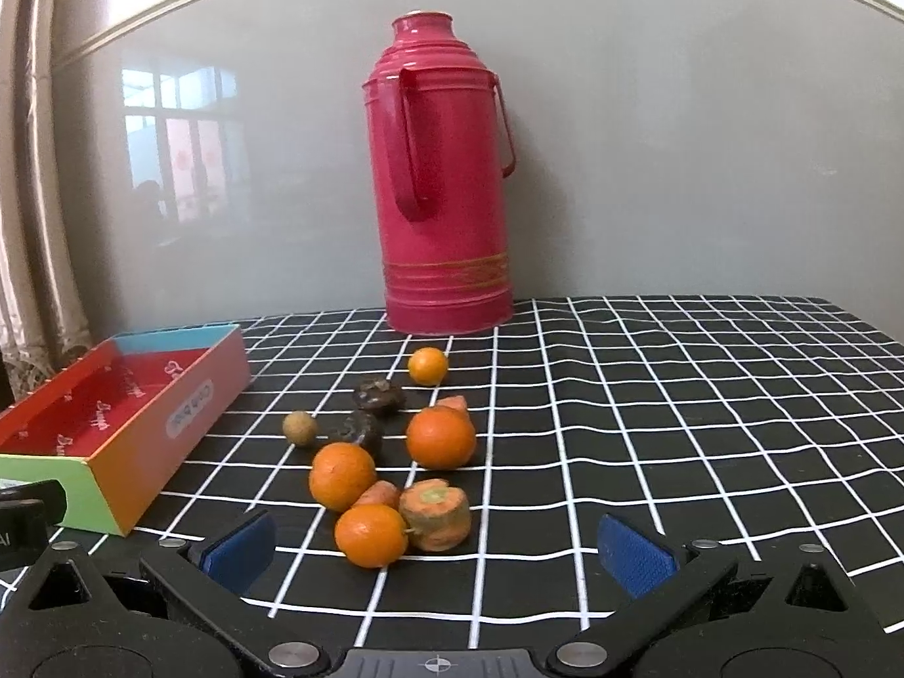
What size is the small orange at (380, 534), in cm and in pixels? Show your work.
Physical size ≈ 3.4 cm
Edges: (335, 541), (406, 531)
Apparent size = √((406 − 335)² + (541 − 531)²) = 72 px
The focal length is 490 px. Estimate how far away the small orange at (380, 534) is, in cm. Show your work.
Distance from the camera = focal length × physical size / apparent size = 490 × 3.4 / 72 = 23.1 cm
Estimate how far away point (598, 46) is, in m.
0.490
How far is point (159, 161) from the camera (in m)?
0.612
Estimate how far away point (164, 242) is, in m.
0.667
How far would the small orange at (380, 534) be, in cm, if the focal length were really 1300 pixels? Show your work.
Distance from the camera = focal length × physical size / apparent size = 1300 × 3.4 / 72 = 61.4 cm
